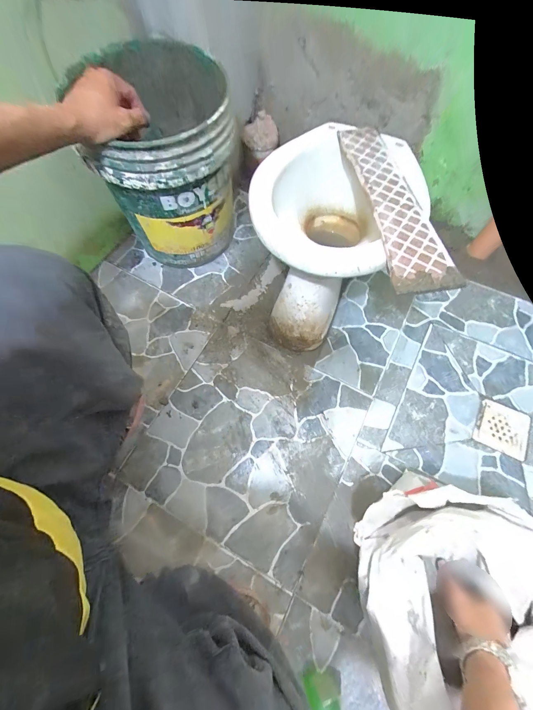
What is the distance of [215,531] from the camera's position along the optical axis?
0.54m

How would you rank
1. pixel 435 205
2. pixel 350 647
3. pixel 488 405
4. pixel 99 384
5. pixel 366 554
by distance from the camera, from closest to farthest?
pixel 99 384, pixel 366 554, pixel 350 647, pixel 488 405, pixel 435 205

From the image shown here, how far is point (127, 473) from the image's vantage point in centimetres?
56.8

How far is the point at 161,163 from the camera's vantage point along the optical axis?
1.570ft

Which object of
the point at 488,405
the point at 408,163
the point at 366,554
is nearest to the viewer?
the point at 366,554

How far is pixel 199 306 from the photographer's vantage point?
0.71 metres

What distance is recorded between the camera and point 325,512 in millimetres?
549

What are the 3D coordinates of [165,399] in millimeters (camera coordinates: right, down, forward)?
(-223, 98, 629)

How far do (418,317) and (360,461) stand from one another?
14.91 inches

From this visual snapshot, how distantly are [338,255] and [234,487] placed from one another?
46.6cm

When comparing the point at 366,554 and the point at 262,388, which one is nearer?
the point at 366,554

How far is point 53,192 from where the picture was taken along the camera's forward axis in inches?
22.79

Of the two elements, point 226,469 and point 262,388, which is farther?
point 262,388

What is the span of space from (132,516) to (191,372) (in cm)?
29.8

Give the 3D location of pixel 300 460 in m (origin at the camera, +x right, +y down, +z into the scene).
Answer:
(0.069, 0.214, 0.580)

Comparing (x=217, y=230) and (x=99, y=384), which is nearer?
(x=99, y=384)

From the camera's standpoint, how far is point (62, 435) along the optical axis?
0.31m

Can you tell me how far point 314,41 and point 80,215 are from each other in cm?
61.9

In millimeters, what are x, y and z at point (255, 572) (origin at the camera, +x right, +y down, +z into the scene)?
(-20, 389, 510)

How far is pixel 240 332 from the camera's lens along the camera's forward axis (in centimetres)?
69.1

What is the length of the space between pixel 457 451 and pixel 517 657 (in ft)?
0.97

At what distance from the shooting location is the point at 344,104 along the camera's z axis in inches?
29.04

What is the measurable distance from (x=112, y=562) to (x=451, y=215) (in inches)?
40.98
